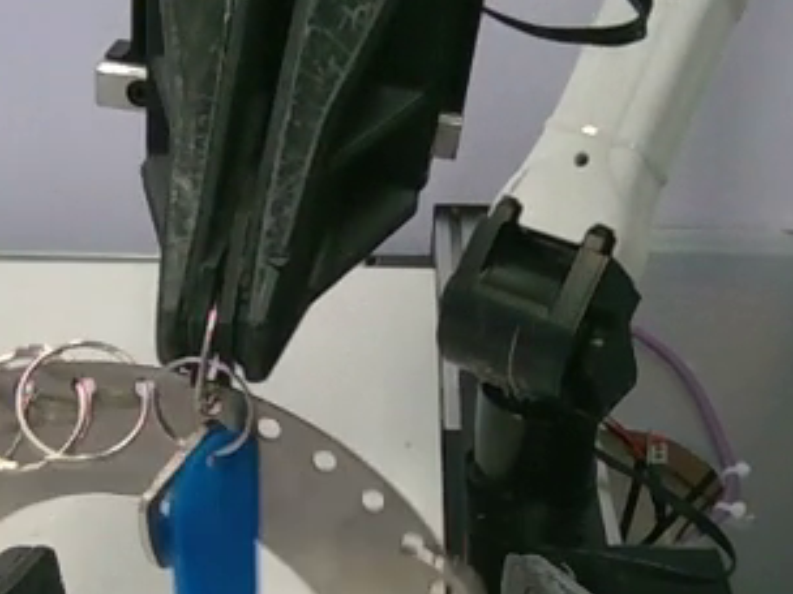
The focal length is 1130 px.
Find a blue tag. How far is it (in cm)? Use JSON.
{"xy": [202, 519], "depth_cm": 18.1}
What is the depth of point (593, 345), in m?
0.500
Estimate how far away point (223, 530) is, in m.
0.184
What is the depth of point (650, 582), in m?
0.544
